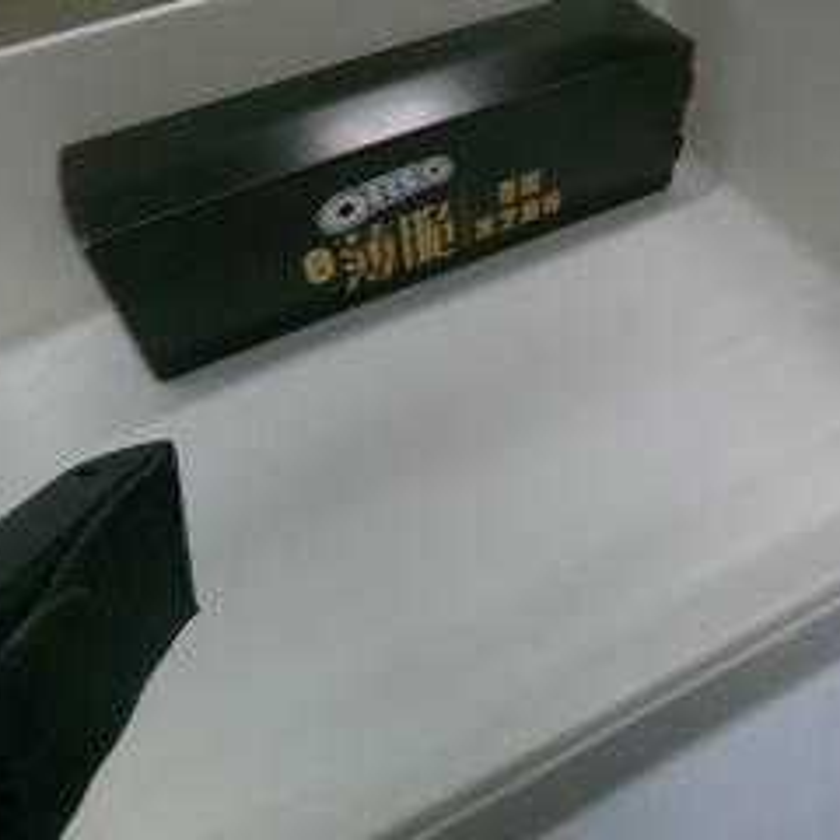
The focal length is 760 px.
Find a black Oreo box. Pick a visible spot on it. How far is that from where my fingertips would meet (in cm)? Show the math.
Where the fingertips would meet: at (527, 470), depth ≈ 11.4 cm
Black Oreo box: at (299, 197), depth ≈ 20.7 cm
Ahead = object depth − fingertip depth = 20.7 − 11.4 = 9.3 cm
Right of the fingertips ≈ -5.4 cm
Down from the fingertips ≈ -6.8 cm
Total distance = √(ahead² + right² + down²) = √(9.3² + (-5.4)² + (-6.8)²) = 12.7 cm
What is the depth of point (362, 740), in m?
0.163
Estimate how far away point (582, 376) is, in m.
0.219
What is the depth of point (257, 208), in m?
0.204
